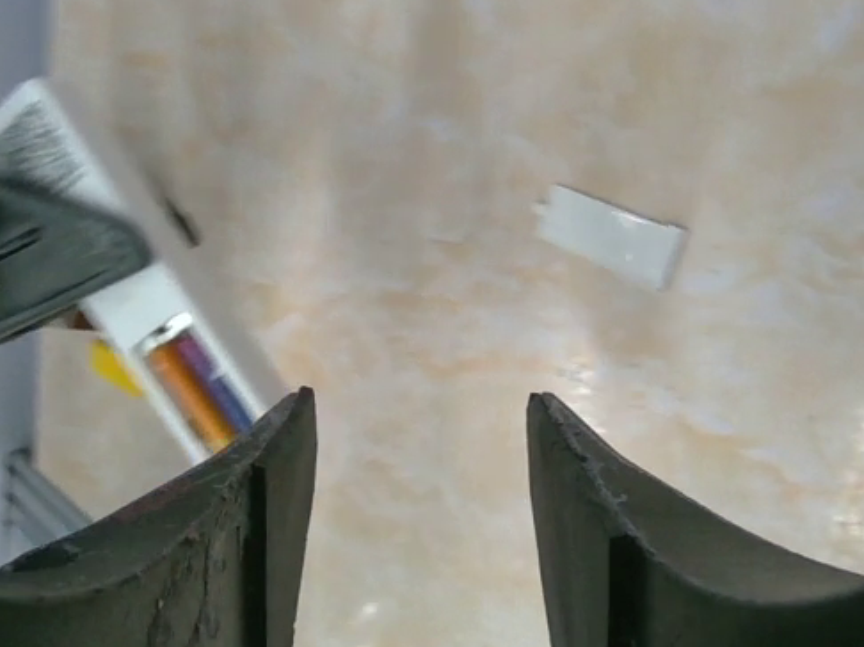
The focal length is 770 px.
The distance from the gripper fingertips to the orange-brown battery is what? 126 mm in a straight line.
